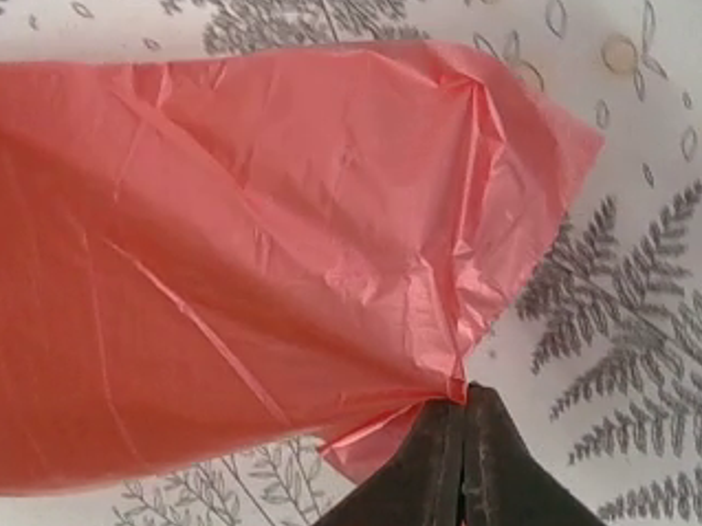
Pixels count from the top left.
What's the range from the camera to the surface at [386, 148]?
6.6 inches.
Is the separation between the surface at [60, 159] and the camera under 4 inches?
No.
quick q: the surface at [419, 478] under 2 inches from the cam?
No.
At what distance from the camera does the surface at [377, 524] appear?
3.4 inches.
What distance separates the surface at [130, 423] from the camera?
8.9 inches.
In this image, is the surface at [507, 335] over 18 inches away from the camera?
No.
